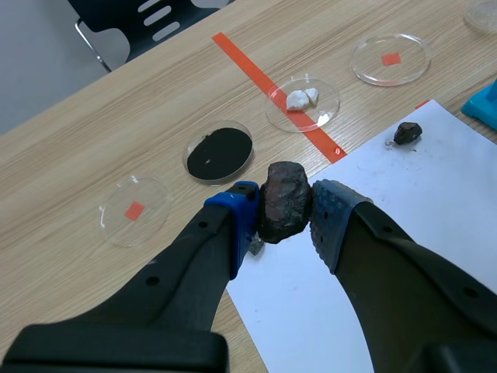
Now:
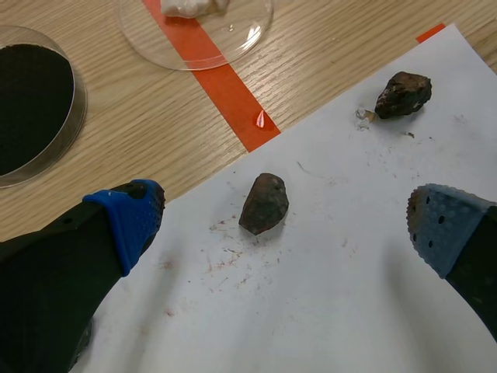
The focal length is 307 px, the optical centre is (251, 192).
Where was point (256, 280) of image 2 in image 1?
hidden
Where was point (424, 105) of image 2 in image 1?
[420, 136]
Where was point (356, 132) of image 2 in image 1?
[385, 151]
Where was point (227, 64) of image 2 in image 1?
[319, 127]
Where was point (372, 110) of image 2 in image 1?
[393, 141]
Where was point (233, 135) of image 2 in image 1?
[324, 157]
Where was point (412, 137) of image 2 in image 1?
[415, 151]
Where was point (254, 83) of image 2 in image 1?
[332, 135]
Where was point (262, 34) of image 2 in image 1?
[335, 113]
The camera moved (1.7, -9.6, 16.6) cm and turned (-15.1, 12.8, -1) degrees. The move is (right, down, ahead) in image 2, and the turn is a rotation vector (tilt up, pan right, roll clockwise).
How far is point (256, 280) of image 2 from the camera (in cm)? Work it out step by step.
Same point in image 1: hidden, so can't triangulate
Depth by eye ≈ 14.0 cm
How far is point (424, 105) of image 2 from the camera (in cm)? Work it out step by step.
Same point in image 1: (420, 136)
Lens distortion: small
With the camera's turn undone = (420, 136) rotated by (15.1, -12.8, 1) degrees = (350, 58)
Disparity in x = 350 - 424 = -74 px
Pixels from centre = 350 - 251 = 99 px
Depth = (focal length * move right - pixels from centre * move ahead) / disparity = (307 * 1.7 - 99 * 16.6) / (-74) = (521.9 - 1643.4) / (-74) = -1121.5 / (-74) = 15.2 cm
